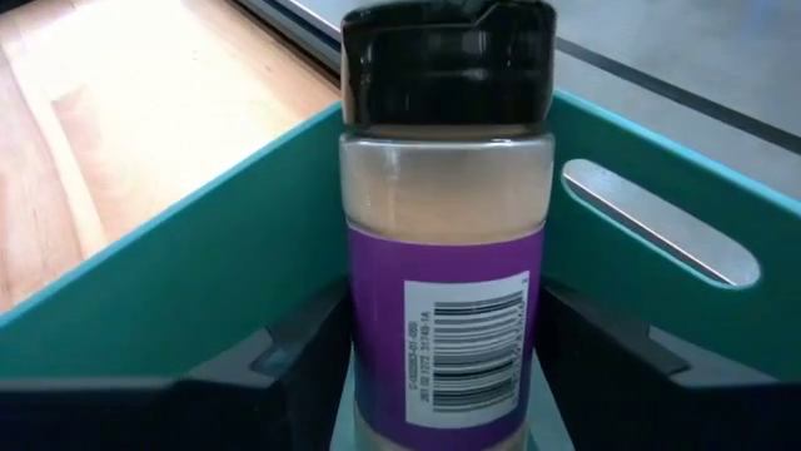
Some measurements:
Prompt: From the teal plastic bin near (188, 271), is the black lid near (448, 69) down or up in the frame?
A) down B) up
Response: B)

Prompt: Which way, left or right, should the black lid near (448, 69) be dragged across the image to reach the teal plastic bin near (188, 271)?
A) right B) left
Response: B)

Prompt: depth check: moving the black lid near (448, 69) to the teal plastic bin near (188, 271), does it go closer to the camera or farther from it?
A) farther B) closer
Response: A)

